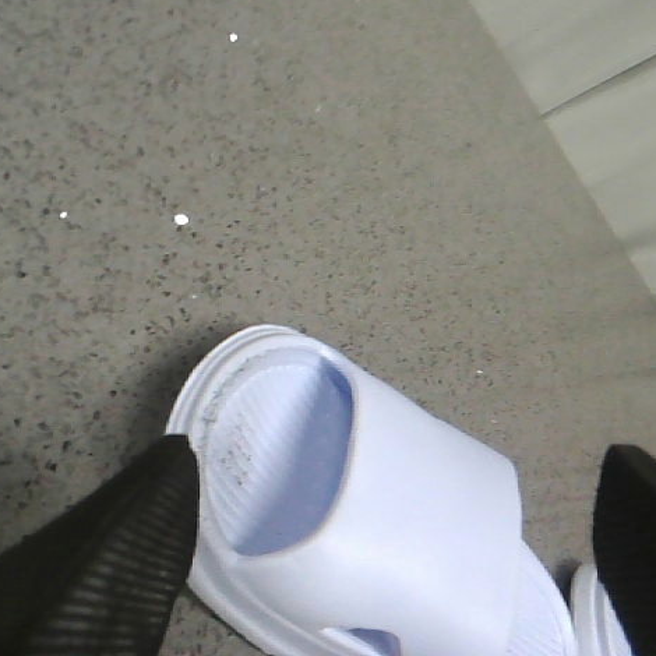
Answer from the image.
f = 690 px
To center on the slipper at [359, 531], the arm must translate left.
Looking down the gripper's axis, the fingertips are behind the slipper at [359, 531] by 2.5 inches.
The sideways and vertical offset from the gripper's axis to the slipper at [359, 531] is 0.5 inches to the left and 2.4 inches down.
